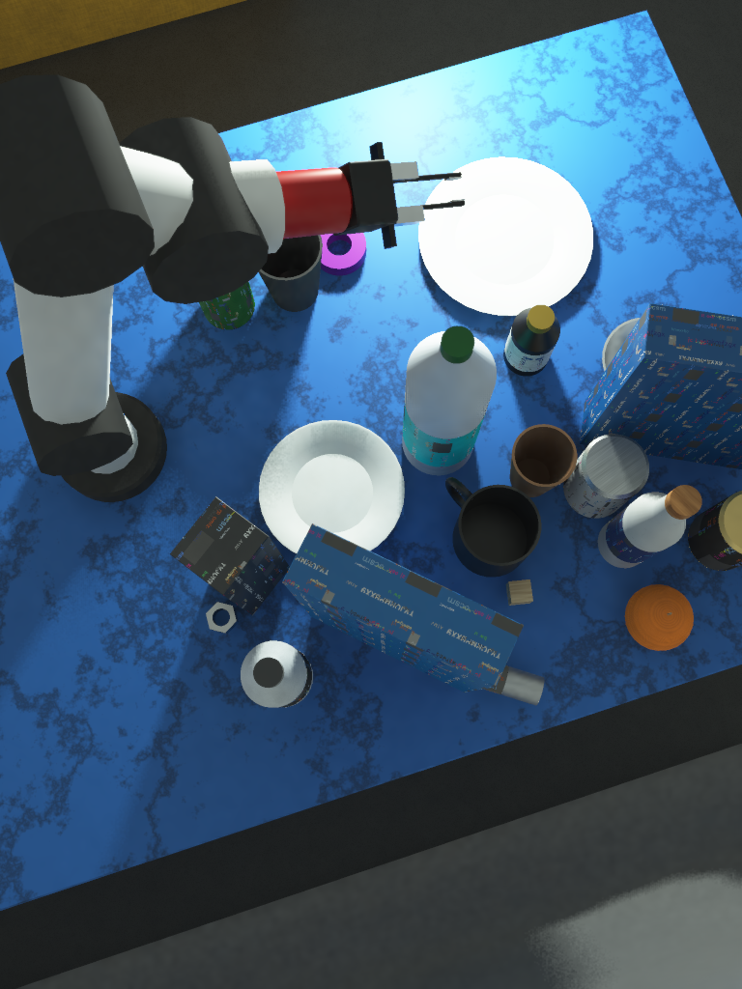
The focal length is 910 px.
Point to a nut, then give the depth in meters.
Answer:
(214, 612), 1.051 meters

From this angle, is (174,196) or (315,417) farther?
(315,417)

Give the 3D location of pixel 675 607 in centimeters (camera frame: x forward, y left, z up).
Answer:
(99.4, -33.4, -12.4)

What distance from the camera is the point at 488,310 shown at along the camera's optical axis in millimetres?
1132

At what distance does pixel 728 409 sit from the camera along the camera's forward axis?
919 mm

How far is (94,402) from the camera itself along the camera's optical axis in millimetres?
879

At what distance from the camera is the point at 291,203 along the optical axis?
0.753 metres

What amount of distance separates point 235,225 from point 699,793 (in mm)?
1179

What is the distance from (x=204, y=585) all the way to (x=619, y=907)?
584mm

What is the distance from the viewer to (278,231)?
0.749 metres

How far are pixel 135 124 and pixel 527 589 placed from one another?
5.266 ft

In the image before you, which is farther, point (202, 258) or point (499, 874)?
point (499, 874)

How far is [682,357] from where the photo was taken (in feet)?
2.728

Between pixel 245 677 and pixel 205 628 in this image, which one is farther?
pixel 205 628

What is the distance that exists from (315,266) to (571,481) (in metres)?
0.385

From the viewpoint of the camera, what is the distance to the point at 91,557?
3.556 ft

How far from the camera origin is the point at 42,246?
0.591 metres

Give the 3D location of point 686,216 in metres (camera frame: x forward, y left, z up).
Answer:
(1.174, -0.408, 0.359)

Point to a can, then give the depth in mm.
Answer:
(607, 476), 984 mm
